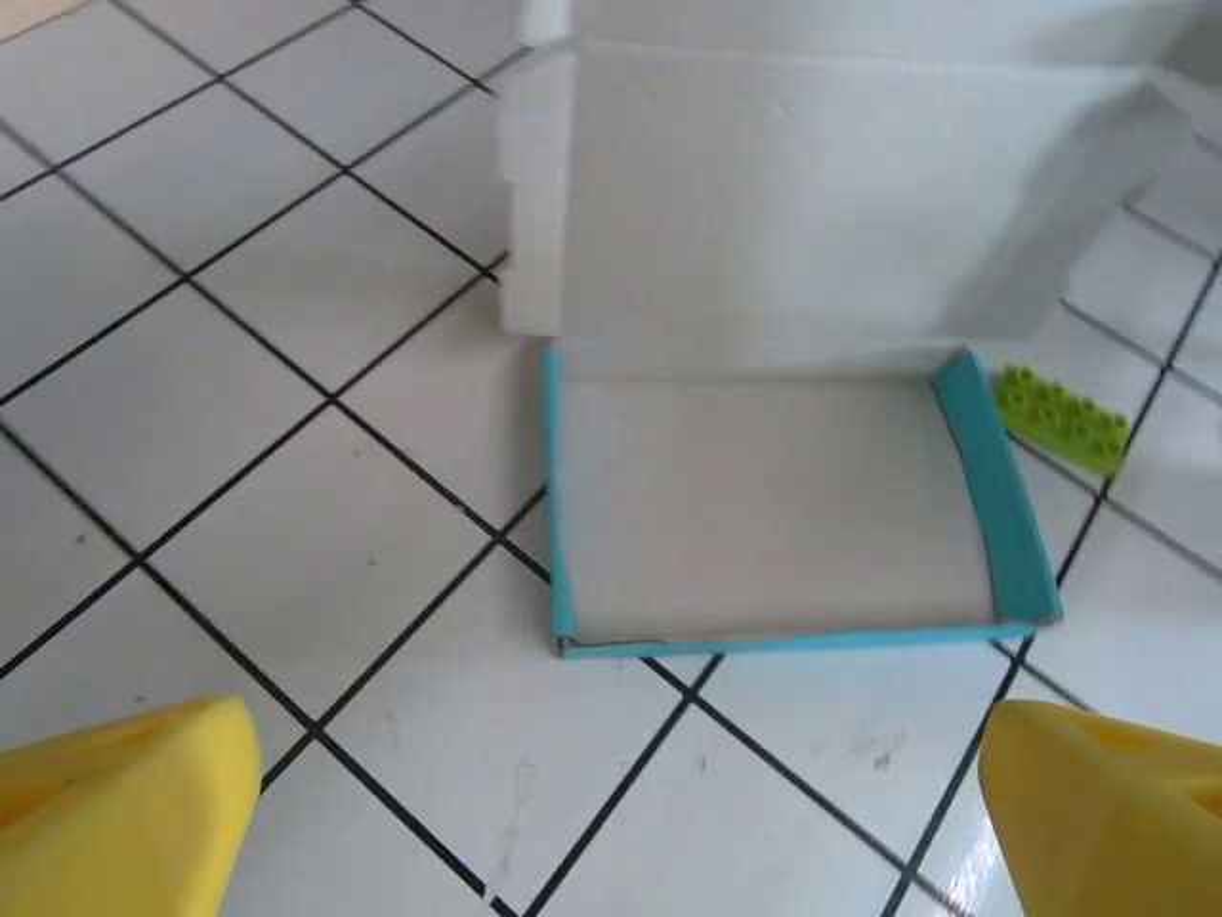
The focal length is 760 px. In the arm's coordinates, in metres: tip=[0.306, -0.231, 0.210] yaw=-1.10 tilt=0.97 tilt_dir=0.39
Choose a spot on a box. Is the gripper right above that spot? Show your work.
Box: at (770, 239)
Going straight down, the gripper lands at: (550, 829)
Gap right in the image ≈ 0.073 m
Gap up in the image ≈ 0.202 m
Image right, in the arm's axes = (cos(yaw), sin(yaw)) = (cos(-1.10), sin(-1.10)) = (0.454, -0.891)
Image up, in the arm's axes = (-sin(yaw), cos(yaw)) = (0.891, 0.454)
Move = gap right × image right + gap up × image up = 0.073 × (0.454, -0.891) + 0.202 × (0.891, 0.454) = (0.213, 0.027) m
Goal = tip + move = (0.306, -0.231) + (0.213, 0.027) = (0.519, -0.204) m
Distance to move = √(0.213² + 0.027²) = 0.215 m
Lined up (within 0.02 m)? 0.215 ≥ 0.02, so no
